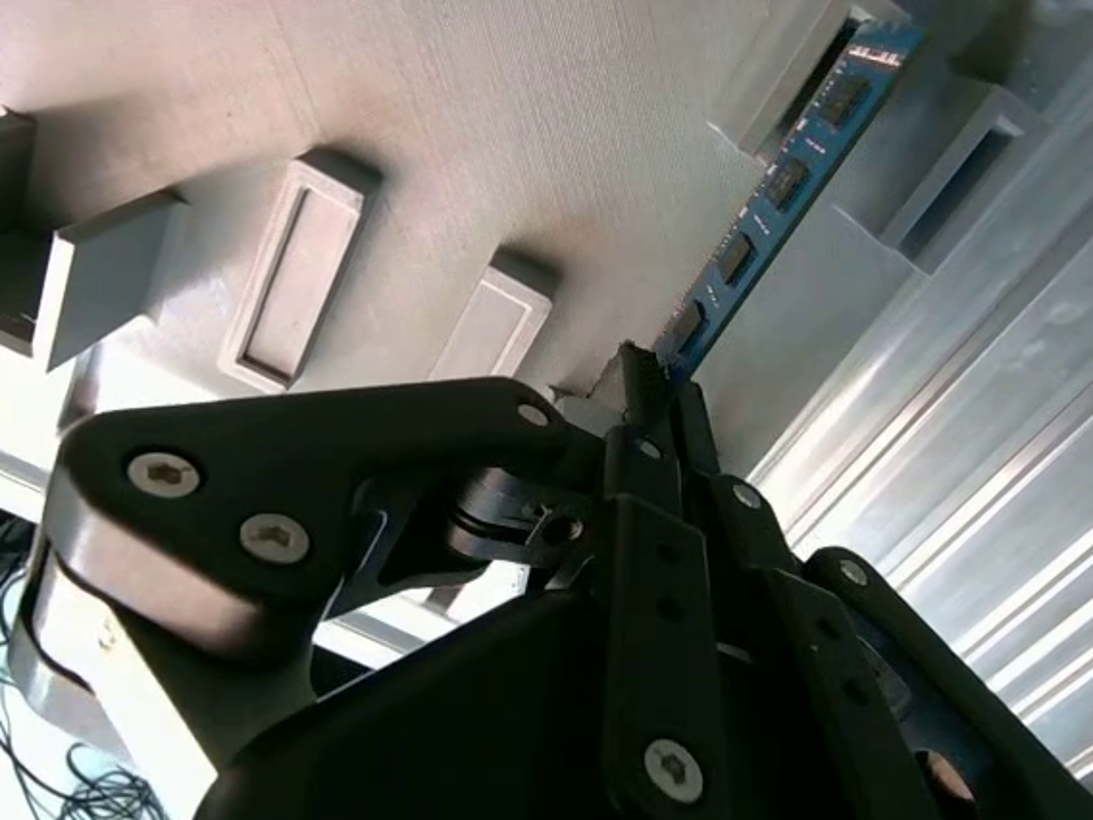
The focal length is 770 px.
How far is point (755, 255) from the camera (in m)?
0.15
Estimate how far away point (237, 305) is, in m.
0.19
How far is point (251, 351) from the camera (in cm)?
18.9
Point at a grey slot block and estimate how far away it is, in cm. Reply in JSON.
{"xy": [328, 189], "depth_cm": 16.6}
